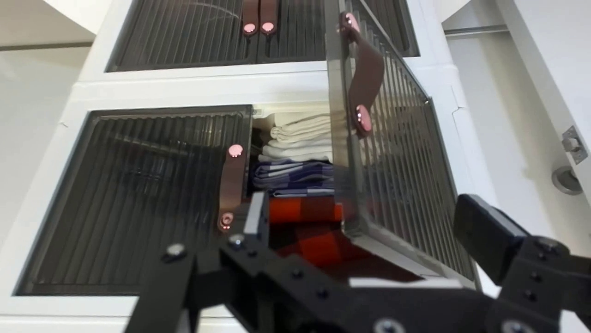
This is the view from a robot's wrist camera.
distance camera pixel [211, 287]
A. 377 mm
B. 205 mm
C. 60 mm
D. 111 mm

D

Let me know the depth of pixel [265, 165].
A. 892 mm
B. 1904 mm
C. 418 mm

C

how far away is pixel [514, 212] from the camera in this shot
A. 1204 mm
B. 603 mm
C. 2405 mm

B

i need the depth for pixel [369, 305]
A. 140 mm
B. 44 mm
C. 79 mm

C

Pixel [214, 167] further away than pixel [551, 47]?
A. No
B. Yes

A

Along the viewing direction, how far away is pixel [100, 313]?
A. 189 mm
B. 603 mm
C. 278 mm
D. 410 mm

C

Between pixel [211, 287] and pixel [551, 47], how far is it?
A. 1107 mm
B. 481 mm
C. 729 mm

C

